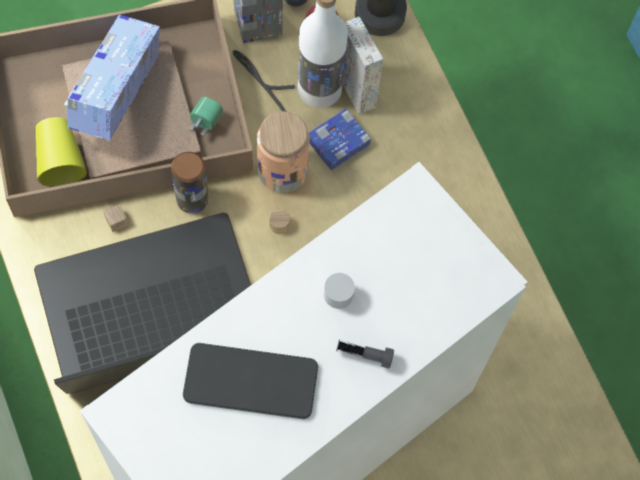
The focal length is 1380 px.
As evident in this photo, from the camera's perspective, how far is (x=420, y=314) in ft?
5.570

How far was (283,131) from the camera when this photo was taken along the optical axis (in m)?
2.162

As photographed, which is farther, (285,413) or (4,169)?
(4,169)

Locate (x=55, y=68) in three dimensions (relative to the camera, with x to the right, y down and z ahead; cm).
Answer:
(-45.2, -29.3, 235.0)

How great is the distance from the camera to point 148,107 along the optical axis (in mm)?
2305

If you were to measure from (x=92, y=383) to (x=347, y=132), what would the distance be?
59.6 cm

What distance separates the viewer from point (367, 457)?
77.15 inches

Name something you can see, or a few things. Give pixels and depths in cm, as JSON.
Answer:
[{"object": "phone", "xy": [250, 380], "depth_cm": 165.1}, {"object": "can", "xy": [190, 182], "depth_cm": 214.2}]

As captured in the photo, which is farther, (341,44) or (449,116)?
(449,116)

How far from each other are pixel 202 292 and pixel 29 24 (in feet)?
3.899

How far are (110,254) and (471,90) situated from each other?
46.14 inches

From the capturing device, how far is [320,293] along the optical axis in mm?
1703

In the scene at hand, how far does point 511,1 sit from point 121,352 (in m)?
1.475

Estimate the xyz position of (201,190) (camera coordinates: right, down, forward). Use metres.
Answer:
(-0.189, -0.079, 2.190)

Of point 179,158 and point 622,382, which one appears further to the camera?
point 622,382

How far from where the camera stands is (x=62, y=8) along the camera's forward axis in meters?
3.144

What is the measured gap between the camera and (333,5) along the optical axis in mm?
2089

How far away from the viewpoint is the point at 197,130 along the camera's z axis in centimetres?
231.6
